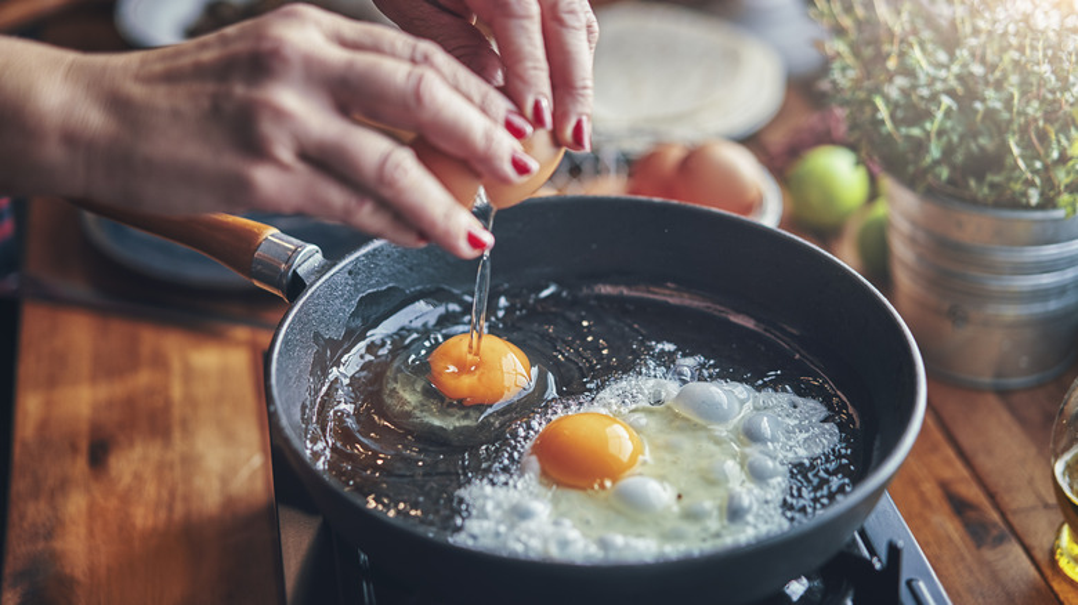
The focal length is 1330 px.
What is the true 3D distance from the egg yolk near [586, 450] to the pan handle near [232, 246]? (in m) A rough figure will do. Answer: around 0.16 meters
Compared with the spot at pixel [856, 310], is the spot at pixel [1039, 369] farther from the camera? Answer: yes
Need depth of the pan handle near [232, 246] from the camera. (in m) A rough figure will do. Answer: around 0.53 meters
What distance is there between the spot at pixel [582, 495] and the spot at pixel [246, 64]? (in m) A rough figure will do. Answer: around 0.20 meters
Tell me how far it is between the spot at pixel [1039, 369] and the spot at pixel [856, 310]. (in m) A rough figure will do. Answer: around 0.19 meters
